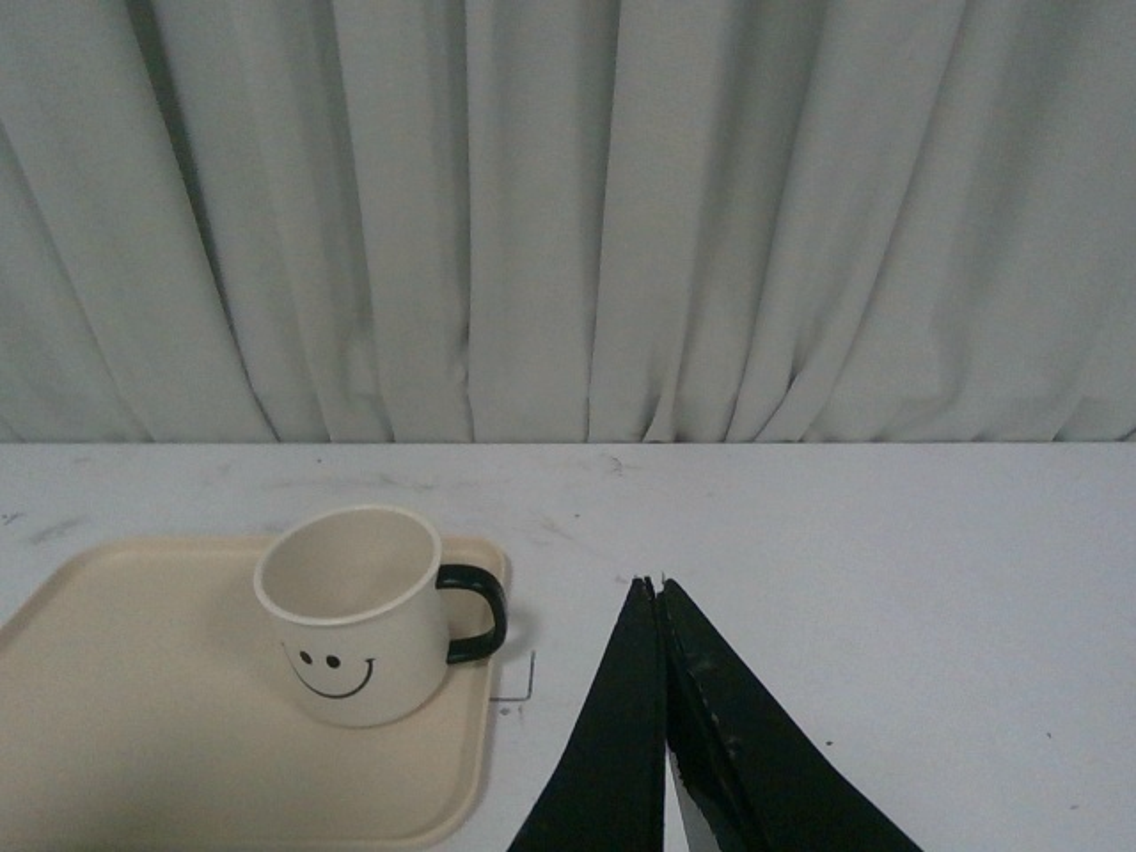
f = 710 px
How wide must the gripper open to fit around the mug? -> 10.5 cm.
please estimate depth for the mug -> 42.6 cm.
